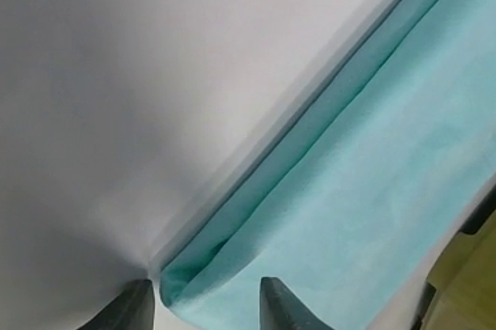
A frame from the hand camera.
From the wrist camera, does the teal cloth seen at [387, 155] show up left or right of the gripper?

right

Question for the scene: gripper goes 9 centimetres ahead in its facing direction — is the teal cloth still beyond it? Yes or no?

No.

